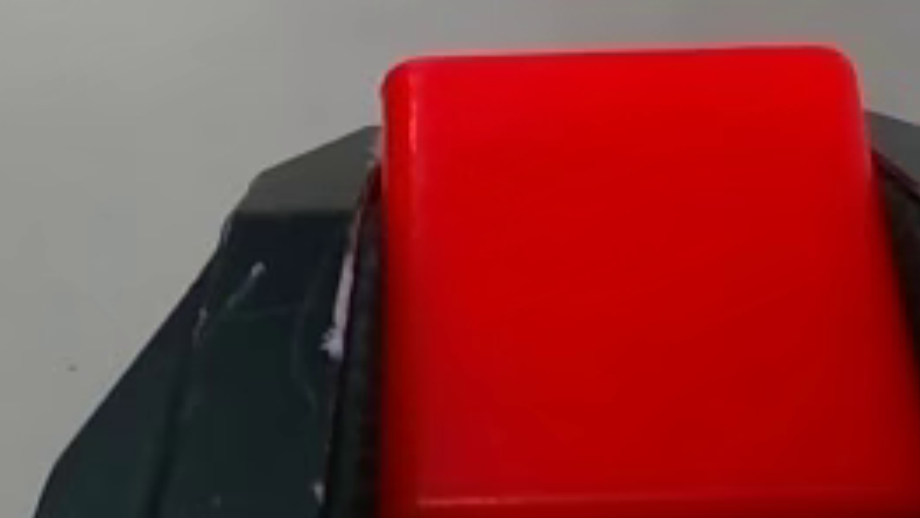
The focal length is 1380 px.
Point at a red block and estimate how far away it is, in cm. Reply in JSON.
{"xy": [655, 446], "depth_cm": 6.9}
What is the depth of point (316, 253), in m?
0.074
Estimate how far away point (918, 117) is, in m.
0.111
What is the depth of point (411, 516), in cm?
6.9
